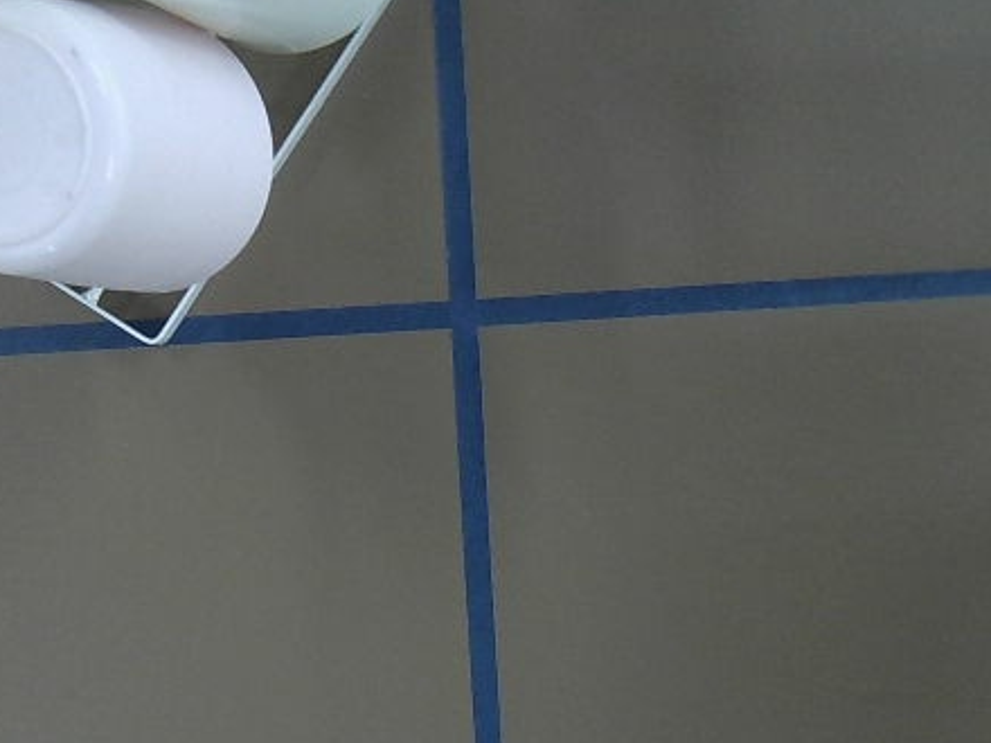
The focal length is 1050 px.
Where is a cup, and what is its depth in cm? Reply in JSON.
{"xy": [77, 145], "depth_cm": 21.9}
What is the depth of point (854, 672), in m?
0.395
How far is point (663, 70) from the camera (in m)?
0.377
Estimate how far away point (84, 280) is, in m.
0.246
